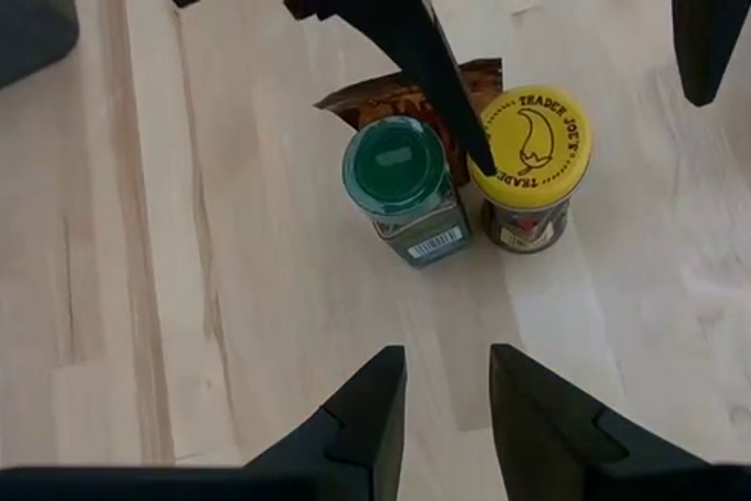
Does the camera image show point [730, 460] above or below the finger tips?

below

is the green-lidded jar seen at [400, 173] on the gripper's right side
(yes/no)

no

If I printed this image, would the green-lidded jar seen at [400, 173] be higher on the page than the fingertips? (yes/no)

yes

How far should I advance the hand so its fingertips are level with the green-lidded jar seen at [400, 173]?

11.2 cm

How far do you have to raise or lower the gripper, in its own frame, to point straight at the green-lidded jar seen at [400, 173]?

2.3 cm up

